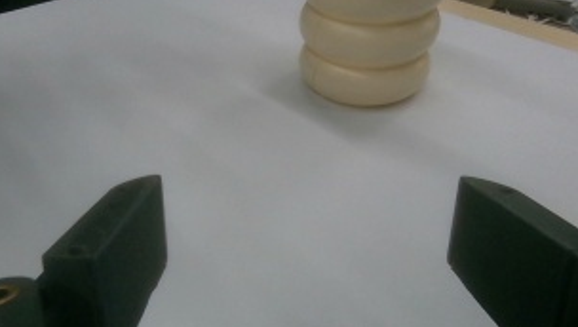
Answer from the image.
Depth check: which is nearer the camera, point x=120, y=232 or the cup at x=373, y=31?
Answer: The closer one is point x=120, y=232.
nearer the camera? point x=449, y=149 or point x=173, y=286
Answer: Point x=173, y=286, it seems.
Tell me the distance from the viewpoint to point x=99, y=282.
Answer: Estimated at 6 cm.
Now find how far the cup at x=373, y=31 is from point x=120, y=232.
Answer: Straight line: 25 cm.
